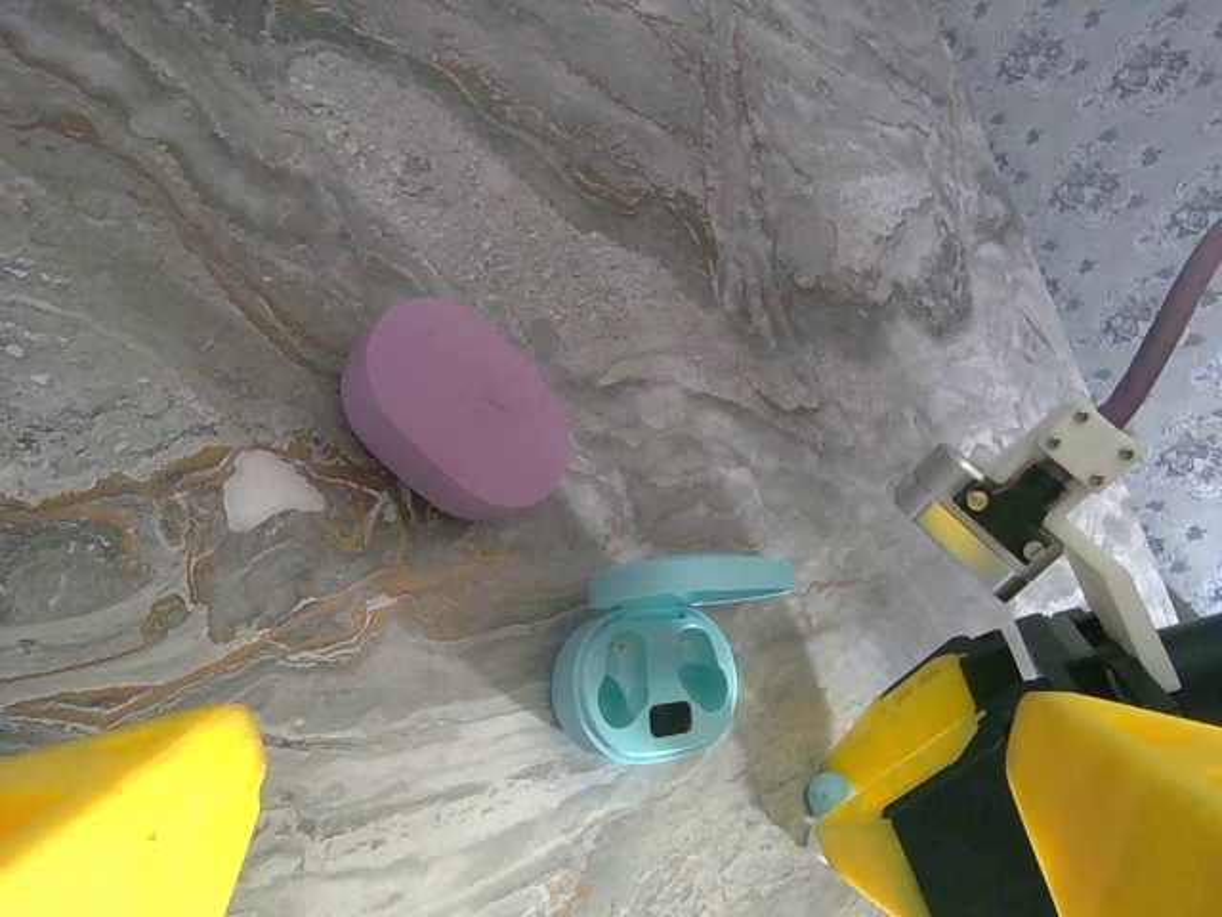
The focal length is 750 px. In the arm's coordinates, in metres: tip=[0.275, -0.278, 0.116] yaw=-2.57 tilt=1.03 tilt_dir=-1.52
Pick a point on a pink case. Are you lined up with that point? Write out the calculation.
Pink case: at (455, 405)
Spot straight below the gripper: (341, 754)
Gap right in the image ≈ 0.006 m
Gap up in the image ≈ 0.076 m
Image right, in the arm's axes = (cos(yaw), sin(yaw)) = (cos(-2.57), sin(-2.57)) = (-0.841, -0.541)
Image up, in the arm's axes = (-sin(yaw), cos(yaw)) = (0.541, -0.841)
Move = gap right × image right + gap up × image up = 0.006 × (-0.841, -0.541) + 0.076 × (0.541, -0.841) = (0.036, -0.067) m
Goal = tip + move = (0.275, -0.278) + (0.036, -0.067) = (0.311, -0.345) m
Distance to move = √(0.036² + (-0.067)²) = 0.076 m
Lined up (within 0.02 m)? 0.076 ≥ 0.02, so no
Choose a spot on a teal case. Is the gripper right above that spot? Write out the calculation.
Teal case: at (650, 677)
Spot straight below the gripper: (341, 754)
Gap right in the image ≈ 0.075 m
Gap up in the image ≈ 0.020 m
Image right, in the arm's axes = (cos(yaw), sin(yaw)) = (cos(-2.57), sin(-2.57)) = (-0.841, -0.541)
Image up, in the arm's axes = (-sin(yaw), cos(yaw)) = (0.541, -0.841)
Move = gap right × image right + gap up × image up = 0.075 × (-0.841, -0.541) + 0.020 × (0.541, -0.841) = (-0.052, -0.057) m
Goal = tip + move = (0.275, -0.278) + (-0.052, -0.057) = (0.223, -0.335) m
Distance to move = √((-0.052)² + (-0.057)²) = 0.077 m
Lined up (within 0.02 m)? 0.077 ≥ 0.02, so no
